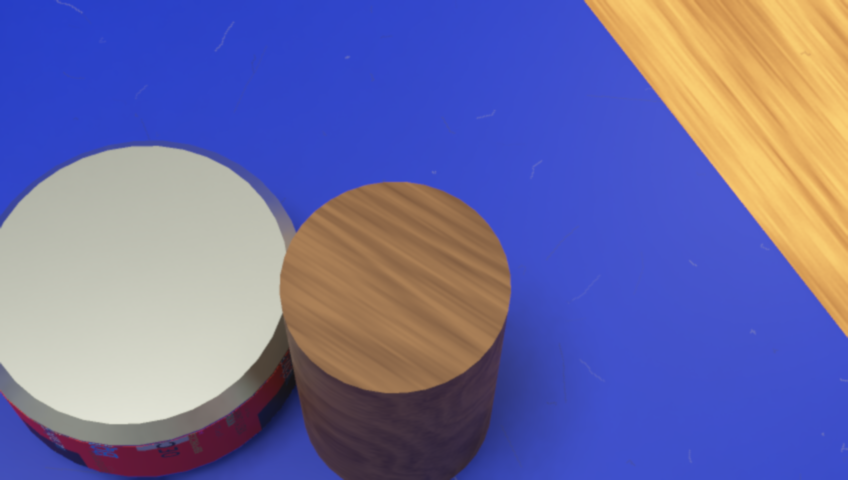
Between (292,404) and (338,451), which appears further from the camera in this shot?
(292,404)

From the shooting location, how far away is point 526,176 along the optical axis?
1.363ft

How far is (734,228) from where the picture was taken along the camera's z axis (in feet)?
1.341

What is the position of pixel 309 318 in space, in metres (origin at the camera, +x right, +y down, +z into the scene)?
(-0.025, 0.017, 0.311)

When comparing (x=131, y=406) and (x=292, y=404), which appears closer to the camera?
(x=131, y=406)

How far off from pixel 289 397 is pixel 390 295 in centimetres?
8.3

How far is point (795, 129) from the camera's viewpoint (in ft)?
1.388

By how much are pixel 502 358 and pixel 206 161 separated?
9.6 centimetres

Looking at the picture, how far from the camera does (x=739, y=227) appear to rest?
1.341 feet

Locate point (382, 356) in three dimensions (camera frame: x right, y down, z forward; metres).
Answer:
(-0.009, 0.025, 0.307)

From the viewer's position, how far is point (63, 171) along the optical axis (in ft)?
1.229

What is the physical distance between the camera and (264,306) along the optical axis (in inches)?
14.11

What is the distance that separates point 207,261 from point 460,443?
0.079 m

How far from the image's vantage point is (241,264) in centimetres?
36.3

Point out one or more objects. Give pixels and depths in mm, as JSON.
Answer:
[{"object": "cylinder", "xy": [395, 330], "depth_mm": 310}]

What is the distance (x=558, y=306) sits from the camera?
0.397 metres

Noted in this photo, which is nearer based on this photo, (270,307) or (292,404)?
(270,307)

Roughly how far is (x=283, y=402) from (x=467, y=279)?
8.5 cm
